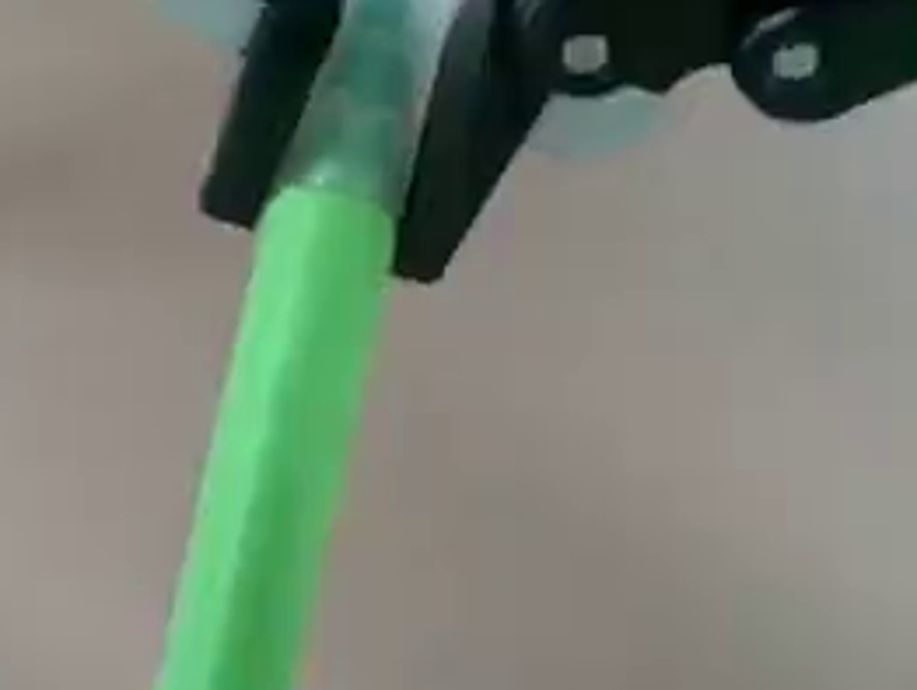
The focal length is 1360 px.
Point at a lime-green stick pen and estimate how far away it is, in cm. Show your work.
Location: (327, 232)
Opposite edges: (212, 446), (341, 475)
Size in the image = √((341 - 212)² + (475 - 446)²) = 132 px
Actual size ≈ 1.4 cm
Distance = focal length · actual size / size in the image = 1360 · 1.4 / 132 = 14.4 cm
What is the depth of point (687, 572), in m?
0.535
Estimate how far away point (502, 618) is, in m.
0.541
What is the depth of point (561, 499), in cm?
54.5
